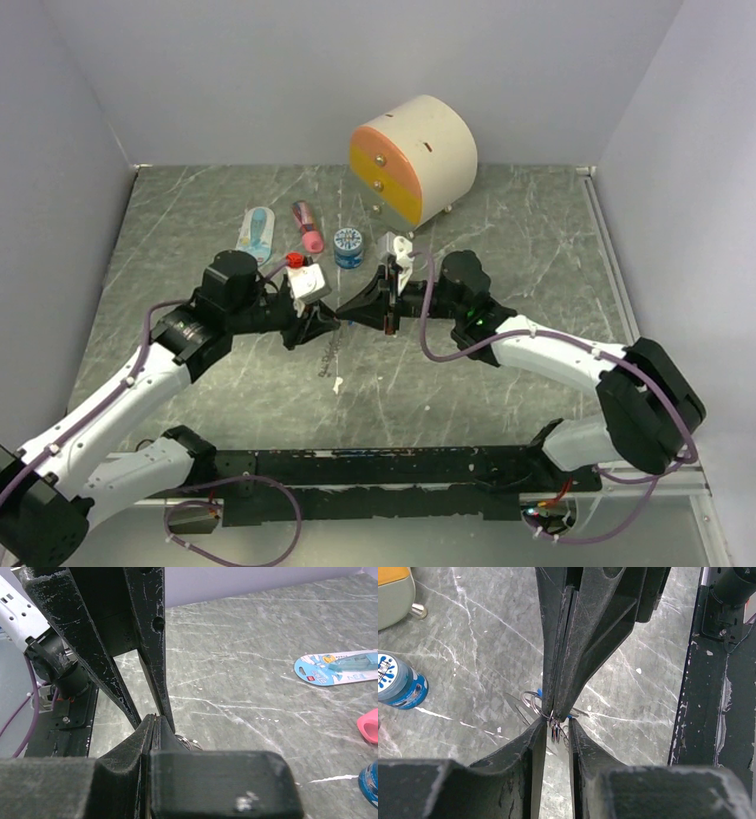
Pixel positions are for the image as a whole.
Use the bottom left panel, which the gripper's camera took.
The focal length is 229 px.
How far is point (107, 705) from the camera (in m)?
0.453
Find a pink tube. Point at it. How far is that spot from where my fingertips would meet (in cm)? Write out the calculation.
Where the fingertips would meet: at (156, 720), depth ≈ 14.9 cm
Pink tube: at (371, 724), depth ≈ 31.4 cm
Ahead = object depth - fingertip depth = 31.4 - 14.9 = 16.5 cm
Right of the fingertips ≈ 29.4 cm
Down from the fingertips ≈ 2.7 cm
Total distance = √(ahead² + right² + down²) = √(16.5² + 29.4² + 2.7²) = 33.8 cm
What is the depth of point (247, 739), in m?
0.362
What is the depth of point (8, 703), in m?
0.497
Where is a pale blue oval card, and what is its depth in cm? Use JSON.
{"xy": [337, 668], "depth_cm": 41.1}
